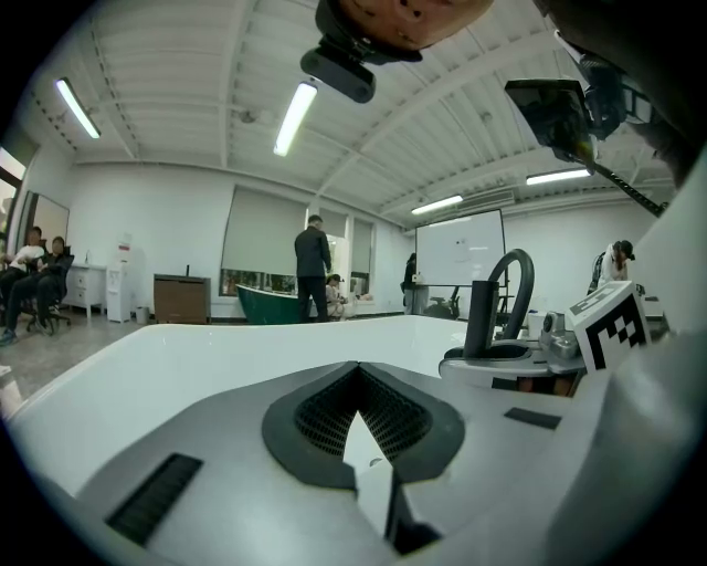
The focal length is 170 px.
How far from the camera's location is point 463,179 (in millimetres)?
2305

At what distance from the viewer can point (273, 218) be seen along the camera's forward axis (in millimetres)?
2950

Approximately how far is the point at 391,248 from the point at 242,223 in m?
3.669

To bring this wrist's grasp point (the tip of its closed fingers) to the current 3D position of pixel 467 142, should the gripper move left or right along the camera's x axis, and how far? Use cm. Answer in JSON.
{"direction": "right", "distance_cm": 157.7}

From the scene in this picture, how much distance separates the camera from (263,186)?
8.937ft

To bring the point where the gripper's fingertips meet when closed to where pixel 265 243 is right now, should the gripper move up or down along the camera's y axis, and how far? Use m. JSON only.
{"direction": "up", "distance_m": 0.777}

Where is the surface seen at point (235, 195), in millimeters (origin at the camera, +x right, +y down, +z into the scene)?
(-2213, -1606, 2492)

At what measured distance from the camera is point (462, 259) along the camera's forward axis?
1.802 meters

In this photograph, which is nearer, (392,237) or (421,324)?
(421,324)

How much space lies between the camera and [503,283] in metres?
1.418

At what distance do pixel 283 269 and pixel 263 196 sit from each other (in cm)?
150.2

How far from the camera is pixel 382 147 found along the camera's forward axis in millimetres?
2088

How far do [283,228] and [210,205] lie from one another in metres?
1.429

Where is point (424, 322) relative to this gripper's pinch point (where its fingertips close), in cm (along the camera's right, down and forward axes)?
(46.4, 22.3, 96.3)

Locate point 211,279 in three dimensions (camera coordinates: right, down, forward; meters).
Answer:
(-2.457, -0.045, 2.330)

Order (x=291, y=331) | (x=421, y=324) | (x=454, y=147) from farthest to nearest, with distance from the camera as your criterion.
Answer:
(x=454, y=147) > (x=421, y=324) > (x=291, y=331)

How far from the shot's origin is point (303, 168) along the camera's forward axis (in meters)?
2.623

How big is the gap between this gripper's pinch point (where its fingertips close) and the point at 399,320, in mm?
993

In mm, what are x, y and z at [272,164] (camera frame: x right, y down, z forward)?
(-1471, -2084, 2411)

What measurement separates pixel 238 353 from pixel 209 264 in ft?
9.186

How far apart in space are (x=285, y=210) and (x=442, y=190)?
3071 mm

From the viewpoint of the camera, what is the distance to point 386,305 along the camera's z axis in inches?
176.78

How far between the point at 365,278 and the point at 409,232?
2.017 metres

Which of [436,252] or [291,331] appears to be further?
[436,252]

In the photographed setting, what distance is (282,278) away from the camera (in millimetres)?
3152

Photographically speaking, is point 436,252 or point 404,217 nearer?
point 436,252

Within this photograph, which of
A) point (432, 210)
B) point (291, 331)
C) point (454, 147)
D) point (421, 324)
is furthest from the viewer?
point (432, 210)
